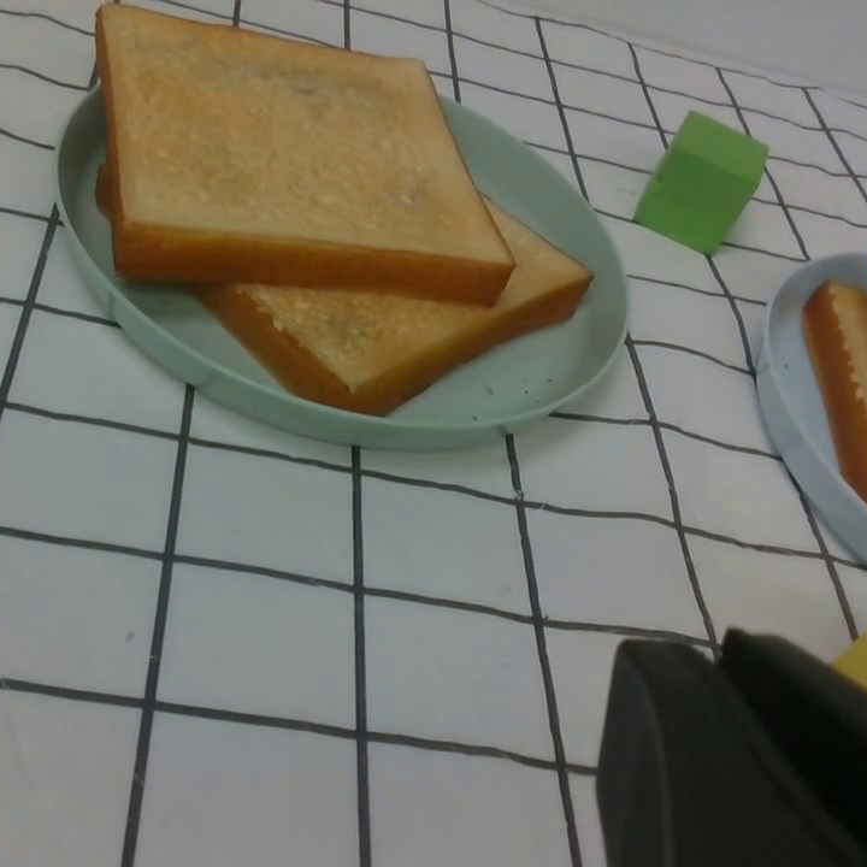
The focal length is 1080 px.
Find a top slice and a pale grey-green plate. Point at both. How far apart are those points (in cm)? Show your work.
Top slice: at (282, 146), depth ≈ 32.9 cm
Pale grey-green plate: at (506, 389), depth ≈ 33.3 cm
Offset in the image plane ≈ 10.0 cm
Depth offset = 33.3 − 32.9 = 0.4 cm
Straight-line distance = √(offset in the image plane² + depth offset²) = √(10.0² + 0.4²) = 10.0 cm
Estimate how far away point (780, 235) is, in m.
0.447
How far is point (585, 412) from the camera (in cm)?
33.9
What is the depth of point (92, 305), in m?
0.313
